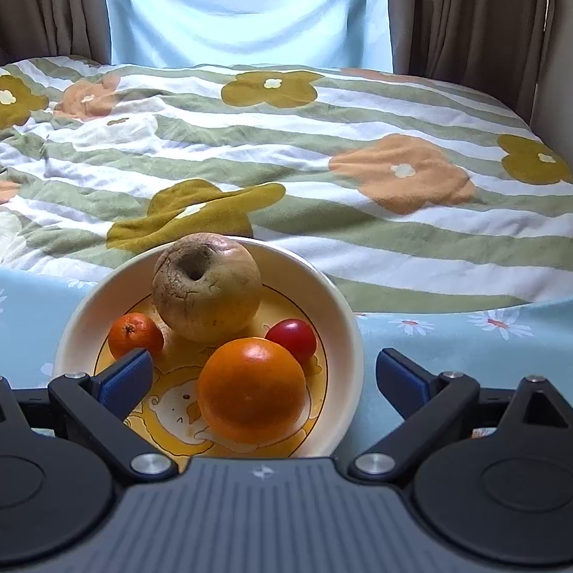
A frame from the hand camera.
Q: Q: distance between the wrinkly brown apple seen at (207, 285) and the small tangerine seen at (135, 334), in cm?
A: Around 6.1cm, point to point.
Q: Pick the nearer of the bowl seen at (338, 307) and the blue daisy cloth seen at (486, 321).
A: Pretty sure it's the bowl.
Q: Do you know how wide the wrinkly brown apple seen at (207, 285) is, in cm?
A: roughly 6.9cm
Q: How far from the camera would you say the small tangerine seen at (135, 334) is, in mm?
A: It's 235mm away.
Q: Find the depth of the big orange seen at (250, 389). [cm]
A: 18.7cm.
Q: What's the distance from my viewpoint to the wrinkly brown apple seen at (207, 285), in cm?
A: Depth: 22.2cm.
